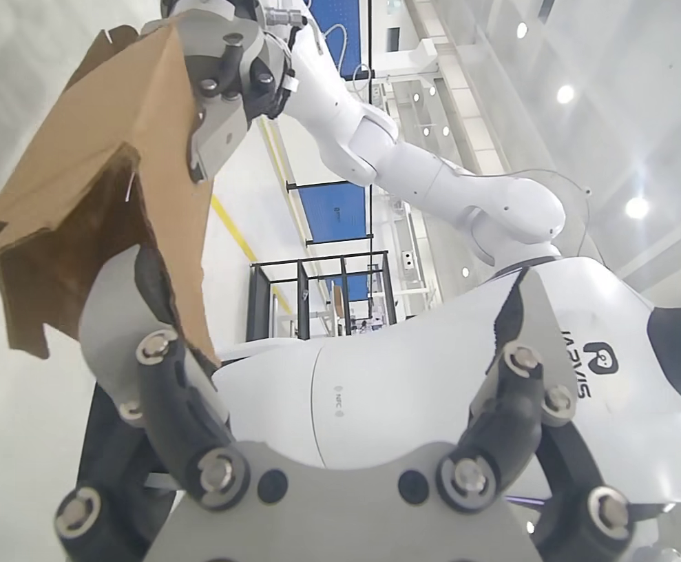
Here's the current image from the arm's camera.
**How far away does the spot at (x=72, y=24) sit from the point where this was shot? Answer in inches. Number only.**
10.5

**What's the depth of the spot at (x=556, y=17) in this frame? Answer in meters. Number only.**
3.783

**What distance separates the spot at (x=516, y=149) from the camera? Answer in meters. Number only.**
4.859

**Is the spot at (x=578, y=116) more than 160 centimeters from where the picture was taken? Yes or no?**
Yes

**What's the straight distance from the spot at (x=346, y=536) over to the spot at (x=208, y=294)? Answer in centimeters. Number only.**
199.5

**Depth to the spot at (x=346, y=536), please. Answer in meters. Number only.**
0.054

